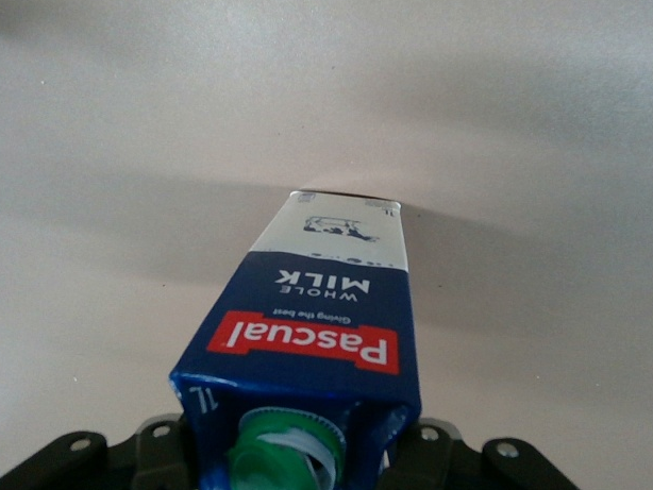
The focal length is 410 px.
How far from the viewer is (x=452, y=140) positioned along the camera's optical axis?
10.20 inches

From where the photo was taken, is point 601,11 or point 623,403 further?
point 623,403

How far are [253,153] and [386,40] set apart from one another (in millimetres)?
109

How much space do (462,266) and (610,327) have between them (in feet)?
0.41

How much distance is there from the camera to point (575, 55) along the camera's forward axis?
0.23 metres

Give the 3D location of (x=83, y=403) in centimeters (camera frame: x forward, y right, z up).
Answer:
(40.5, -24.1, -15.7)

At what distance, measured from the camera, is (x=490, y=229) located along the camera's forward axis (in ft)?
0.92

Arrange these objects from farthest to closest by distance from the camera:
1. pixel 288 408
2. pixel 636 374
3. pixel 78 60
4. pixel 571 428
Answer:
pixel 571 428, pixel 636 374, pixel 78 60, pixel 288 408

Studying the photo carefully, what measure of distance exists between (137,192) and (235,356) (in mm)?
221

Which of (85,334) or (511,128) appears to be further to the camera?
(85,334)

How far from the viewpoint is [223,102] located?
26.6cm

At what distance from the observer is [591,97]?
23.9 cm

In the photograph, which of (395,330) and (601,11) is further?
(601,11)

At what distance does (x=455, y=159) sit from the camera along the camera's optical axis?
264 mm

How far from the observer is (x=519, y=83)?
0.790 feet

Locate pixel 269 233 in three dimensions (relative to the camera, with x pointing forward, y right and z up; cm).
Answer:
(21.0, -2.9, 0.6)

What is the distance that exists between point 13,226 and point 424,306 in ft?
1.08

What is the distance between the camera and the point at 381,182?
27.6 centimetres

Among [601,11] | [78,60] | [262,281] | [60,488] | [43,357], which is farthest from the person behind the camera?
[43,357]

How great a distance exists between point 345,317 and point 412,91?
0.540 feet

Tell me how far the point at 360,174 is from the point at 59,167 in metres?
0.22

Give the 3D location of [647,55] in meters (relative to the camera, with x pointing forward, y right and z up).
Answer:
(0.227, 0.178, 0.105)

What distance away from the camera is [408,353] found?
130 millimetres
